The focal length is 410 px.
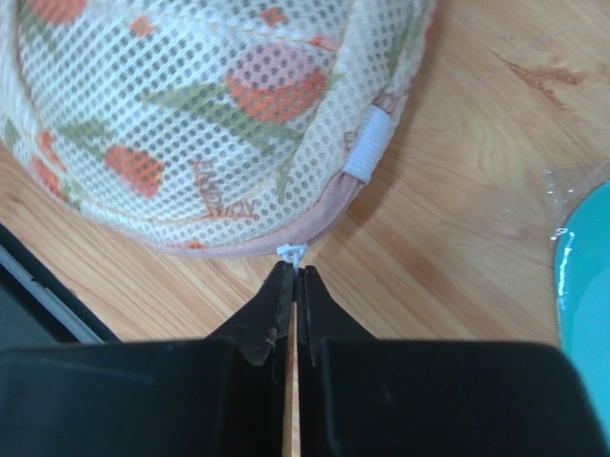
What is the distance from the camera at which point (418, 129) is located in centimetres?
15.0

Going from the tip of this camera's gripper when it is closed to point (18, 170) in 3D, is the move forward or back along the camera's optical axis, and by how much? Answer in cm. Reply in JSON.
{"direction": "forward", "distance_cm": 5.5}

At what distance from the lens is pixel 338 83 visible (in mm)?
117

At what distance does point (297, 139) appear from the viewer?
0.12m

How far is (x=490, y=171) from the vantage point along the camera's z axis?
146 mm

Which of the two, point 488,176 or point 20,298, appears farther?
point 20,298

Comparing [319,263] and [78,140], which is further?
[319,263]

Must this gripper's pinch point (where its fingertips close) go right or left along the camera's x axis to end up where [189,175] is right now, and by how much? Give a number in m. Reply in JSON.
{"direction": "left", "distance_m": 0.034}

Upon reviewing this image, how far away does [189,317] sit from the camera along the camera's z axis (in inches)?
7.51

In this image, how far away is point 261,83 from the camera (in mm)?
119

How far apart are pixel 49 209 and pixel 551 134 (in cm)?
22.2

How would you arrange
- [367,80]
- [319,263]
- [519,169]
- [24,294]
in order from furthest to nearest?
[24,294] > [319,263] > [519,169] > [367,80]

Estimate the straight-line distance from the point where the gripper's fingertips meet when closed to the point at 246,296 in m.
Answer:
0.04

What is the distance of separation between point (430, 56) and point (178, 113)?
0.09 m

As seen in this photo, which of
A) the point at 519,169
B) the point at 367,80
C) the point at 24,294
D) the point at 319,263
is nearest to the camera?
the point at 367,80

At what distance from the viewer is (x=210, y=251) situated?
0.14 metres

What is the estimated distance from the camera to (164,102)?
12.4cm

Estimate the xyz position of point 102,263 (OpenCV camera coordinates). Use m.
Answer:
(-0.100, 0.017, 0.199)

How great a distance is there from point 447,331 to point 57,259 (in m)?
0.19

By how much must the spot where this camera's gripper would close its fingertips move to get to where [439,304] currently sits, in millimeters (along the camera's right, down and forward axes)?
(55, 13, 9)

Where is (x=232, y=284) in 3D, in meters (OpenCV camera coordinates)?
(-0.032, 0.025, 0.181)

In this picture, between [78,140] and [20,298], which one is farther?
[20,298]

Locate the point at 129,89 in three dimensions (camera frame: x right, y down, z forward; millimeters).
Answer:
(-54, -43, 125)

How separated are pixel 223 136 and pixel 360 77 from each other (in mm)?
44

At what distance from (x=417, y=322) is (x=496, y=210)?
0.05m

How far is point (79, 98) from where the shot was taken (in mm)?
129
